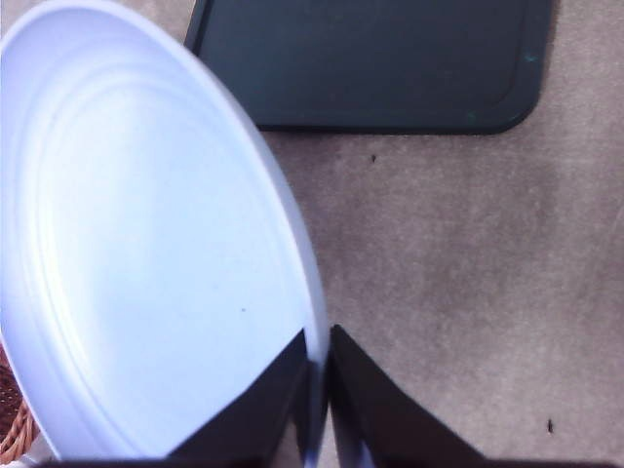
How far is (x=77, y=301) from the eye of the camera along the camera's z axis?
208mm

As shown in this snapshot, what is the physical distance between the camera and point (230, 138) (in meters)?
0.126

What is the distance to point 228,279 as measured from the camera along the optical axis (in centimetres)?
14.5

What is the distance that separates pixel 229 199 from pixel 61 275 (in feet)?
0.408

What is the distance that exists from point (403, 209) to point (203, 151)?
14.4cm

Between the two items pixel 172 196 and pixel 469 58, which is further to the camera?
pixel 469 58

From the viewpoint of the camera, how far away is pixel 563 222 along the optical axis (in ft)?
0.701

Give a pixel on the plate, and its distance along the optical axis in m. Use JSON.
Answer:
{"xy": [147, 254], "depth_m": 0.173}

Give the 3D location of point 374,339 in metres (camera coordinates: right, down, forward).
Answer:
(0.030, 0.059, 0.244)

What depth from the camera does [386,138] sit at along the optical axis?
0.876 ft

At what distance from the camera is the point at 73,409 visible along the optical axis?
20.5 centimetres

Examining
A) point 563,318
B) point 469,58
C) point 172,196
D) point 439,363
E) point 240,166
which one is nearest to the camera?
point 240,166

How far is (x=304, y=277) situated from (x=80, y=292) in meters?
0.156

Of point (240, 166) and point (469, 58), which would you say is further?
point (469, 58)

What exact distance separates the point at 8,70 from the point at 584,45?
26.0cm

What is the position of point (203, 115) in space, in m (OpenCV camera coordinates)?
(-0.034, -0.034, 0.130)

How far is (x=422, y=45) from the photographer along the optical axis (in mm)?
264

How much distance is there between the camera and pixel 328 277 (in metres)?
0.265
